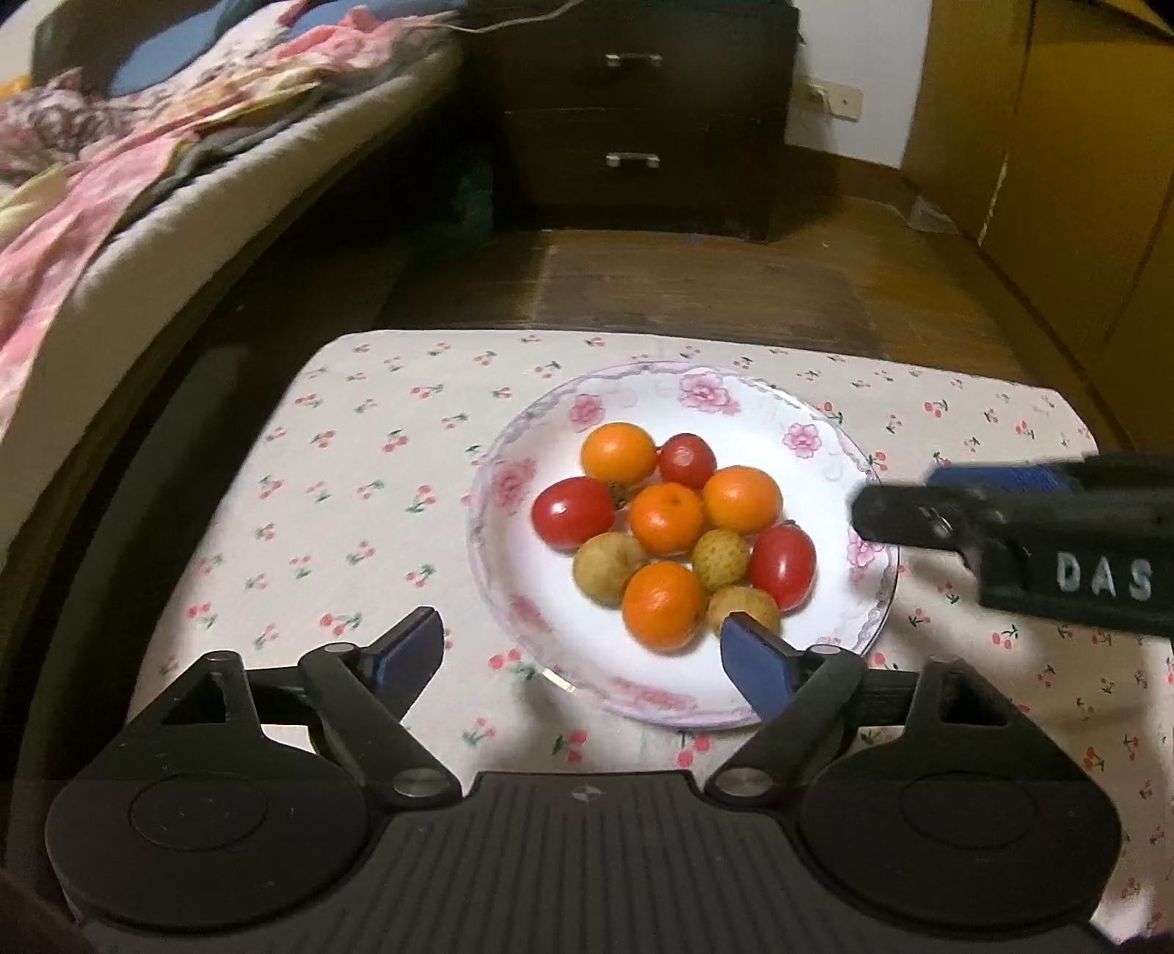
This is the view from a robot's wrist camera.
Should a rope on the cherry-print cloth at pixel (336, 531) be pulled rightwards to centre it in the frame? Yes
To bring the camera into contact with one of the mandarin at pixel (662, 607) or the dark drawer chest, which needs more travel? The dark drawer chest
